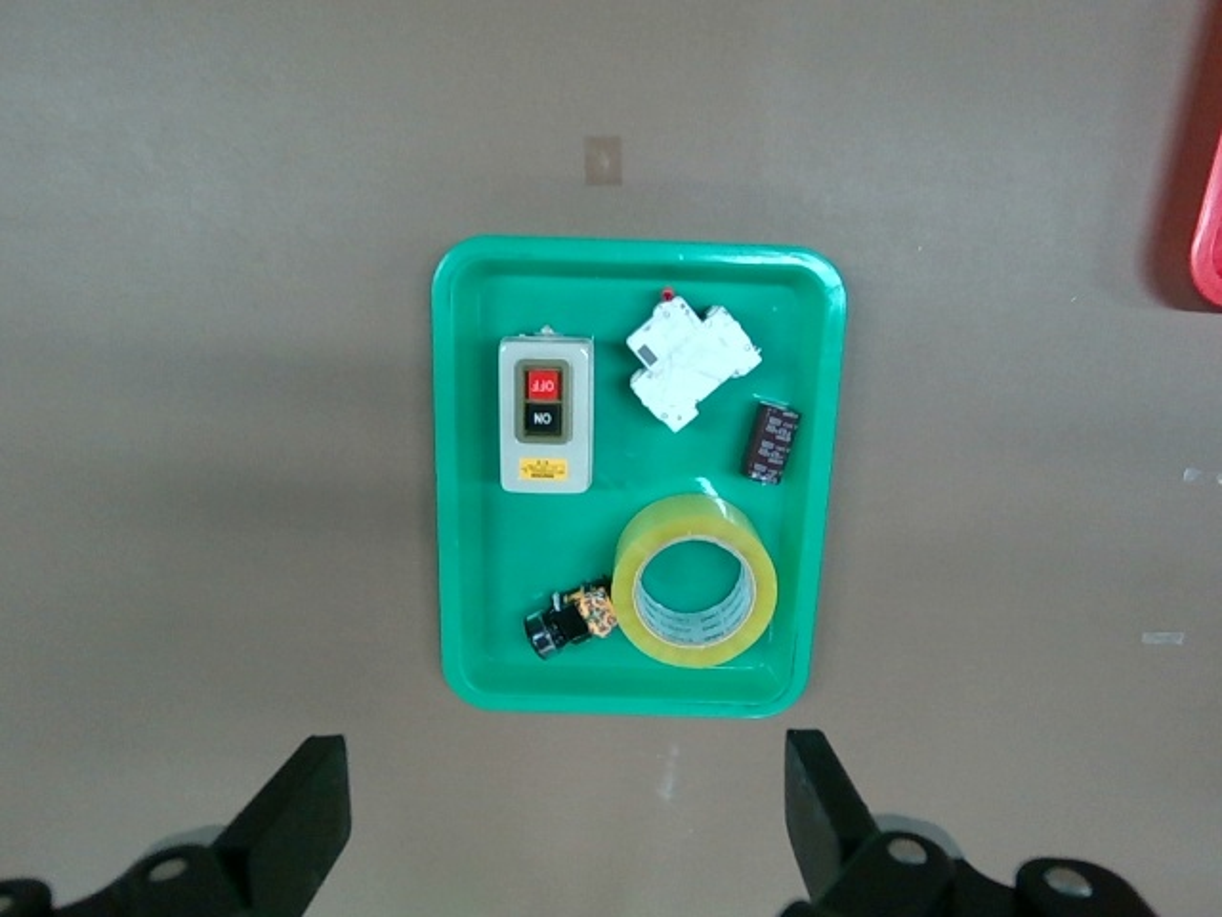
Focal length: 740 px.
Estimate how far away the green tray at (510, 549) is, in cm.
52.1
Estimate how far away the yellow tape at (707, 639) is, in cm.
50.9
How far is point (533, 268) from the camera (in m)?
0.48
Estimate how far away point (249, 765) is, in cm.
58.6
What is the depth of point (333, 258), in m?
0.49
